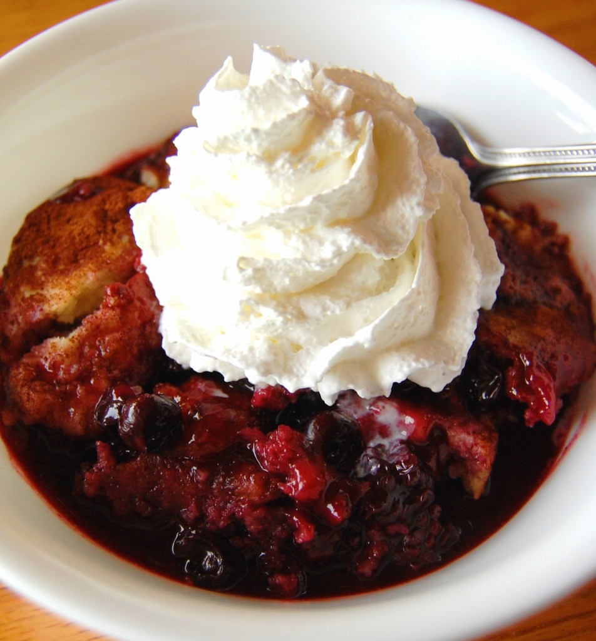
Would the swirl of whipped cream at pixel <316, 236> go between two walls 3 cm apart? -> No
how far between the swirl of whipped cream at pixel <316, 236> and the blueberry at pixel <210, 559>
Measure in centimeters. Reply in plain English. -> Measured in 3D, the distance from the swirl of whipped cream at pixel <316, 236> to the blueberry at pixel <210, 559> is 6.3 cm.
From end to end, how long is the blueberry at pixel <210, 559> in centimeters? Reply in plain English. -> At full length, the blueberry at pixel <210, 559> measures close to 1.4 cm.
